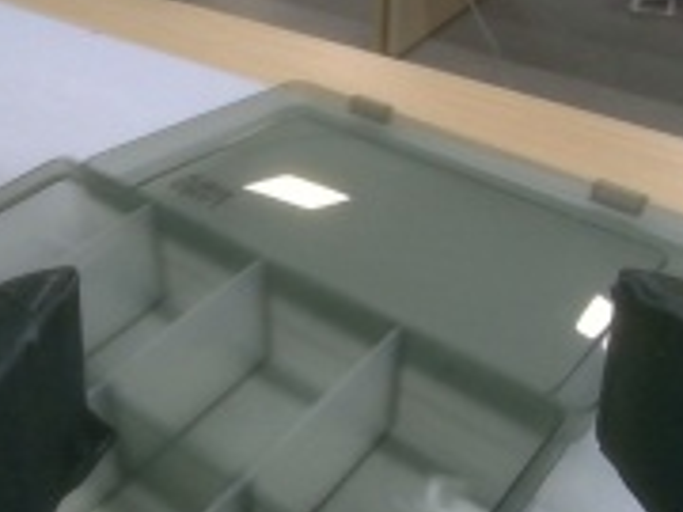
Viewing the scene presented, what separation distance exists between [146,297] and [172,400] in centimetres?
5.8

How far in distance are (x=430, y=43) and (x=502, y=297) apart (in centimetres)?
179.8

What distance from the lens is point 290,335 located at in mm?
264

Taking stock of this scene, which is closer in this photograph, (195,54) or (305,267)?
(305,267)

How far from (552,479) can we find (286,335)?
90 mm

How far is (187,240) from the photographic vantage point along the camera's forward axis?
0.27 meters

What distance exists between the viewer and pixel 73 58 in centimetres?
44.4

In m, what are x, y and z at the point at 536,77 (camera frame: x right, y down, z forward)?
(0.432, -0.399, 1.890)

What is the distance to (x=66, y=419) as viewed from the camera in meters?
0.09

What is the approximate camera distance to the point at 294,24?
2082mm

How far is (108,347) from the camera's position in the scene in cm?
27.7

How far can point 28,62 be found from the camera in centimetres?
44.1

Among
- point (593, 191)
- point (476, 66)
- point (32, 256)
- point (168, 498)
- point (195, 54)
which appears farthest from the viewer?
point (476, 66)

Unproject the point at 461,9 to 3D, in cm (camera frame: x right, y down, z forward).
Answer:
(29.9, -62.7, 213.4)

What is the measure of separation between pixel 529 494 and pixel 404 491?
0.161 feet

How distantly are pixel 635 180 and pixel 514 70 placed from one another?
1580mm

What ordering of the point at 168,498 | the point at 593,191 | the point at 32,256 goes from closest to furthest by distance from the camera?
the point at 168,498 → the point at 32,256 → the point at 593,191

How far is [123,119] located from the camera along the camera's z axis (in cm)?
39.3

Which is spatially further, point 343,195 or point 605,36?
point 605,36

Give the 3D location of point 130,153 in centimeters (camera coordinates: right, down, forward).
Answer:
(-9.6, -4.6, 36.8)

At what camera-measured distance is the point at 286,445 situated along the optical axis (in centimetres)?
19.5

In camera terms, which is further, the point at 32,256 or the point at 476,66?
the point at 476,66

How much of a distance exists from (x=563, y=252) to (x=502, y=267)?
0.082 feet
